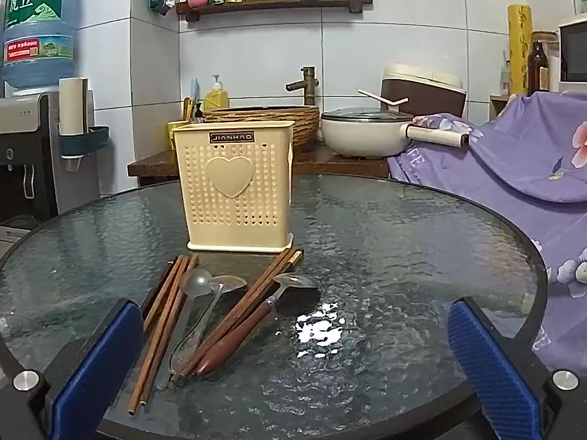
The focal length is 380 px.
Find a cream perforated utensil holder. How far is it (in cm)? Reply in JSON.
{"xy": [238, 187], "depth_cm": 44.6}
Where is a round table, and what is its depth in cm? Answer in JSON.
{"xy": [385, 236], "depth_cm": 51.3}
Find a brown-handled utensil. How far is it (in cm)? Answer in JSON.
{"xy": [235, 340], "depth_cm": 27.5}
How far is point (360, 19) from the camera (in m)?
1.37
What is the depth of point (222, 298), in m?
0.35
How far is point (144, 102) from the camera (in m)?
1.22
